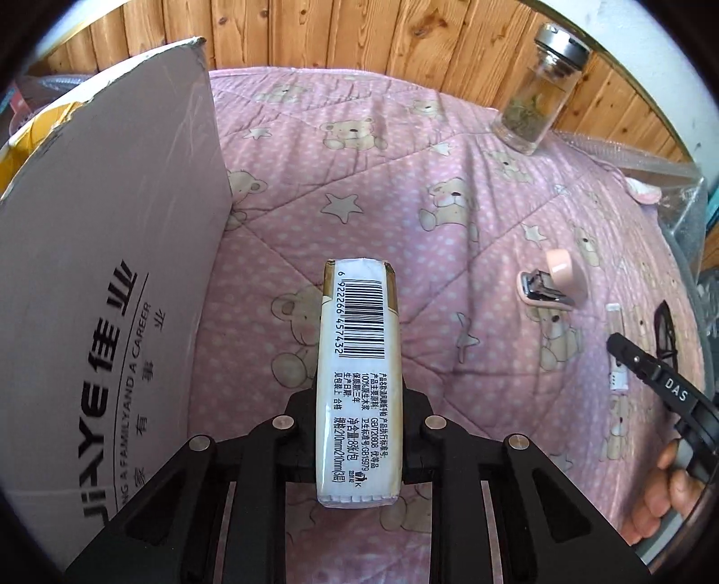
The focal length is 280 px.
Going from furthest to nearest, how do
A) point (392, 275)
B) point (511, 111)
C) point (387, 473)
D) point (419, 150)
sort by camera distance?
point (511, 111) → point (419, 150) → point (392, 275) → point (387, 473)

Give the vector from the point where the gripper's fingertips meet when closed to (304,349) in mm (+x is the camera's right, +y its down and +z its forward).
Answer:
(-26, -8, 7)

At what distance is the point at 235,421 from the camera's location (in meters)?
0.117

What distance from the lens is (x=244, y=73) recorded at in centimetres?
28.7

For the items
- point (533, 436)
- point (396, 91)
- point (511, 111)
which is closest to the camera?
point (533, 436)

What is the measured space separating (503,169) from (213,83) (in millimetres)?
402

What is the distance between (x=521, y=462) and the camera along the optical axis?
0.056m

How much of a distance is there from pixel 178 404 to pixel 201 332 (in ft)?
0.144

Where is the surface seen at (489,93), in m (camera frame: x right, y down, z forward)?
(0.216, -0.329, 0.318)

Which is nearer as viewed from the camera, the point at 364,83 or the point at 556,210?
the point at 556,210

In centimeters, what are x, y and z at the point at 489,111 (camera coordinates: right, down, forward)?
(20.5, -28.7, 32.0)

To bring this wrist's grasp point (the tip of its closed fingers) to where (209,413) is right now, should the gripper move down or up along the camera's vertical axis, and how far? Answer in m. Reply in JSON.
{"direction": "down", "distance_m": 0.024}

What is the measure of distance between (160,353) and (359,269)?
0.086 metres

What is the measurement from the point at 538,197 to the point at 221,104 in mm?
368

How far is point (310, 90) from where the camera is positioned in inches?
10.38

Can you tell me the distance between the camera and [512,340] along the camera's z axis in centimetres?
15.4

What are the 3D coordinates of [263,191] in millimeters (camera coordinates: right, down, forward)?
(-66, -76, 181)

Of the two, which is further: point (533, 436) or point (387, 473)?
point (533, 436)

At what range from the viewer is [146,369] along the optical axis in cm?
7.9

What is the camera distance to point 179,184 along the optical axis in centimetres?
9.3

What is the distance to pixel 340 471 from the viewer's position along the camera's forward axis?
6.4cm

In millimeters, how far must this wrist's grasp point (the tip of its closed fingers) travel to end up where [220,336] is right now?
73

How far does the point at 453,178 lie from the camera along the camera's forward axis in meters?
0.205

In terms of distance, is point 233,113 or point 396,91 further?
point 396,91

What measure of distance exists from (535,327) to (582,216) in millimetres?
200

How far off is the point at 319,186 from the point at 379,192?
0.044 metres

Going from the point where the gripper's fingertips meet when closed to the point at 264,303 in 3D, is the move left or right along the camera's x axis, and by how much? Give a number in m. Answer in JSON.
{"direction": "left", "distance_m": 0.050}
